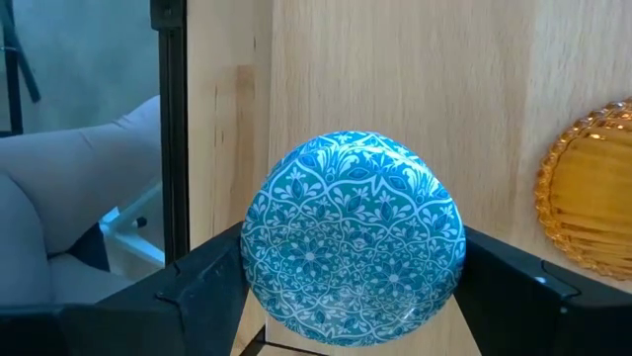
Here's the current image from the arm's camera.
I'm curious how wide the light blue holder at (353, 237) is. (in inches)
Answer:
2.3 inches
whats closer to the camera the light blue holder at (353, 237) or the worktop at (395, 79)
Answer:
The light blue holder
